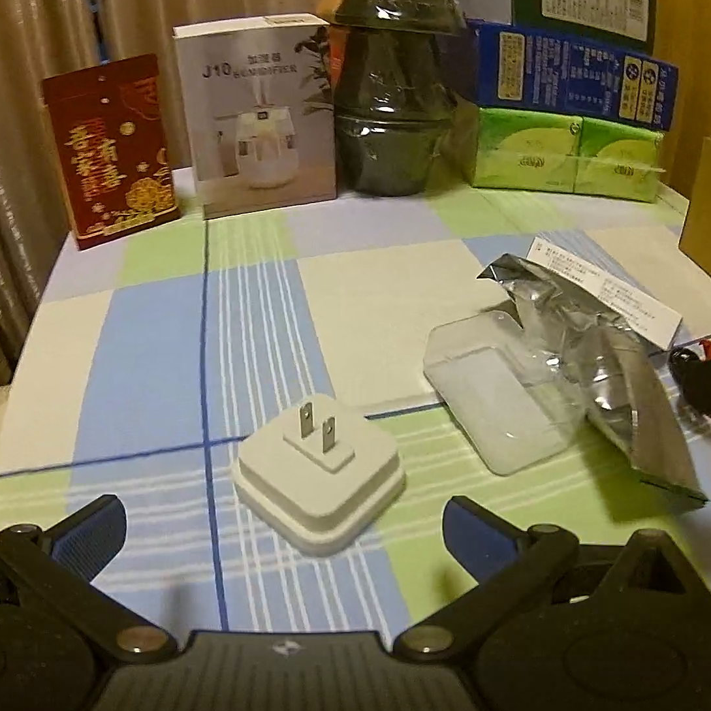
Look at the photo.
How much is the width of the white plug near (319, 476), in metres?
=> ~0.062m
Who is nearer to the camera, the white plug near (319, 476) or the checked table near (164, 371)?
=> the white plug
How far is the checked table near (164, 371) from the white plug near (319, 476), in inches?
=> ~5.2in
